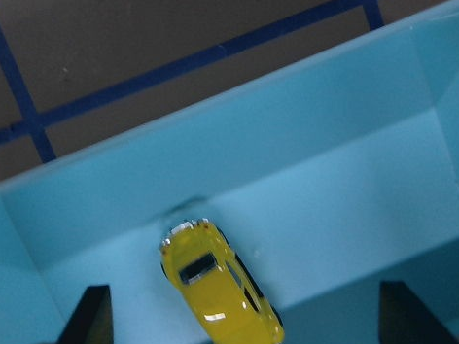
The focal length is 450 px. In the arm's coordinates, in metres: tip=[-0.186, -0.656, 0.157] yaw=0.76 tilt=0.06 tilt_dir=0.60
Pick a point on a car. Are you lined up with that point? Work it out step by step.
Car: at (201, 265)
Going straight down, the gripper lands at: (215, 195)
Offset right in the picture ~ -0.011 m
Offset up in the picture ~ -0.038 m
Picture right, in the arm's axes = (cos(yaw), sin(yaw)) = (cos(0.76), sin(0.76)) = (0.725, 0.689)
Picture up, in the arm's axes = (-sin(yaw), cos(yaw)) = (-0.689, 0.725)
Move = offset right * picture right + offset up * picture up = -0.011 * (0.725, 0.689) + (-0.038) * (-0.689, 0.725) = (0.018, -0.035) m
Target = tip + move = (-0.186, -0.656) + (0.018, -0.035) = (-0.168, -0.691) m
Length of the move = sqrt(0.018**2 + (-0.035)**2) = 0.039 m
Lined up (within 0.02 m)? 0.039 >= 0.02, so no
